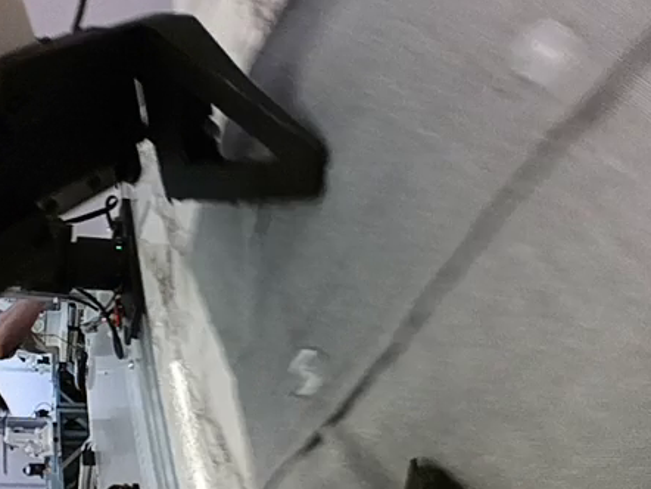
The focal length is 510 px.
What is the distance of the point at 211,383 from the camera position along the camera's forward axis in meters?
0.30

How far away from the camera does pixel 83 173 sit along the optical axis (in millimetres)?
157

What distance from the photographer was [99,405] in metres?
0.75

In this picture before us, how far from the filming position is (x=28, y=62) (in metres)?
0.12

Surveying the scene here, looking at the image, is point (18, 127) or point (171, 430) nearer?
point (18, 127)

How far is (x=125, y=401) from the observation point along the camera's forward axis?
0.54 m

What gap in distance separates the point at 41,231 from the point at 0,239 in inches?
0.60

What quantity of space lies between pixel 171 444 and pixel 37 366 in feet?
13.49

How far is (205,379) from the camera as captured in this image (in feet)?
1.00

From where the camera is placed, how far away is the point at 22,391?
3.39 m

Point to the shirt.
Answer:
[570,196]

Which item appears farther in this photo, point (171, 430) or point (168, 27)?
point (171, 430)

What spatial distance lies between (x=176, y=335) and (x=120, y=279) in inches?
8.51

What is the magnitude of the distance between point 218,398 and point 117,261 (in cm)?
32.7

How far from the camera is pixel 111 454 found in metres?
0.62

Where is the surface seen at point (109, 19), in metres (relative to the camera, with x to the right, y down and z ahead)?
(-0.263, -0.285, 0.553)

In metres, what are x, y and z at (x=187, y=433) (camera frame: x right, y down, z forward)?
(-0.094, 0.133, 0.329)

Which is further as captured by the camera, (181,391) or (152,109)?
(181,391)
